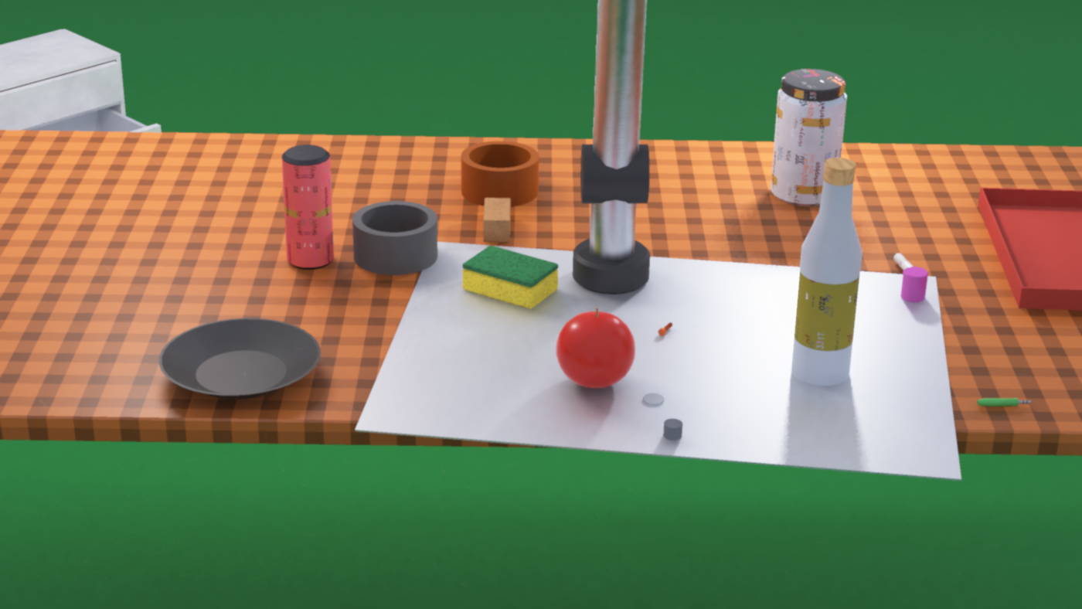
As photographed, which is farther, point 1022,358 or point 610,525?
point 610,525

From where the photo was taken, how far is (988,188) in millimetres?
2302

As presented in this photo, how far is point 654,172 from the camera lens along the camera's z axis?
2.391 metres

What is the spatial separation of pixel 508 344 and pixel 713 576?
873 millimetres

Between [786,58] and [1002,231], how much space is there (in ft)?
8.191

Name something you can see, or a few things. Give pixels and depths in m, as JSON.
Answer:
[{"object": "plate", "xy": [239, 357], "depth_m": 1.938}, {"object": "cylinder", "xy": [914, 284], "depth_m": 2.066}]

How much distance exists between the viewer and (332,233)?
2.132m

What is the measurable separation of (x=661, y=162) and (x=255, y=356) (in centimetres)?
69.8

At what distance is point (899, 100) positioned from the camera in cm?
443.5

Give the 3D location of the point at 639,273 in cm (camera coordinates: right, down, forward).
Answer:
(10.9, -3.5, 208.0)

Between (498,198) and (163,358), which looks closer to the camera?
(163,358)

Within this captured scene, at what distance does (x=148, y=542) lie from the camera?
2.777 meters

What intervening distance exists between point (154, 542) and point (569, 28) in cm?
241.7

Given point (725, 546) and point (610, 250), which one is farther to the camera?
point (725, 546)

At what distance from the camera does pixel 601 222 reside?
6.769 ft

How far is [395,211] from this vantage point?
7.135 feet

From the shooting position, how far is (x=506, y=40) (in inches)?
187.70

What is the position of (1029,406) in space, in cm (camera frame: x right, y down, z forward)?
(48.8, 10.1, 188.3)
